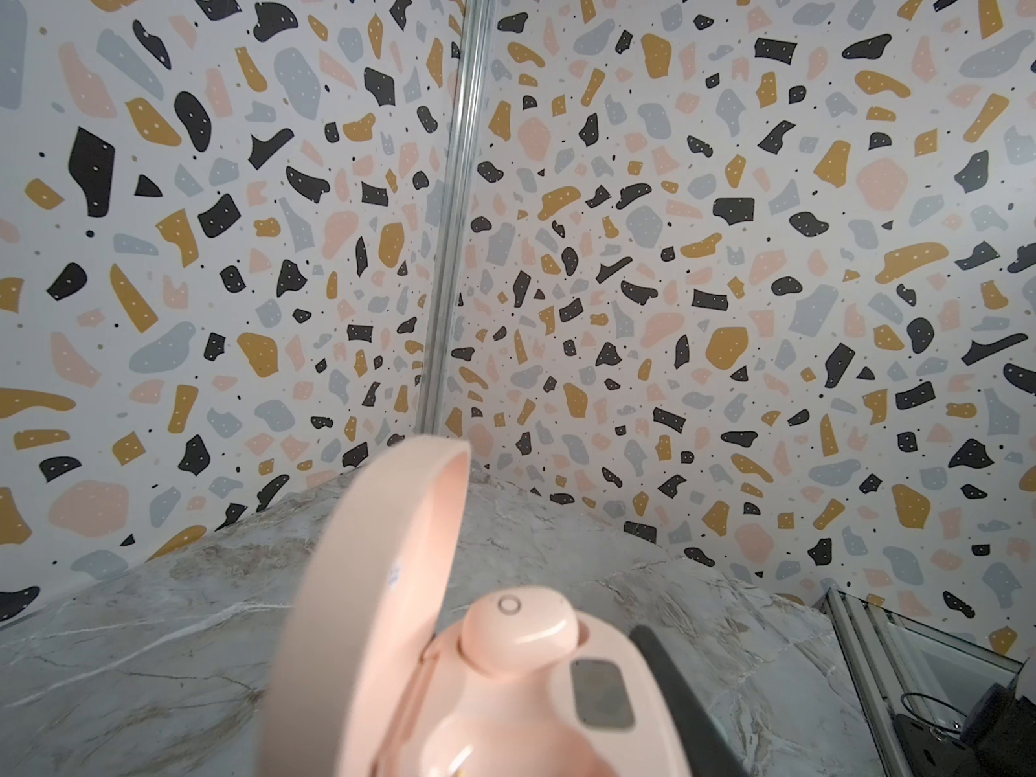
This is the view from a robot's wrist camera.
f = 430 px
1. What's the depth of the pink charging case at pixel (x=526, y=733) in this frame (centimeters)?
6.3 centimeters
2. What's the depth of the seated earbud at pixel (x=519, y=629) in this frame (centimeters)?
7.9 centimeters
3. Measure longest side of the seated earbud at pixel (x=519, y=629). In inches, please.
0.9 inches
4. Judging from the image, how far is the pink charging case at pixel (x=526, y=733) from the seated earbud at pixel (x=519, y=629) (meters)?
0.017 meters
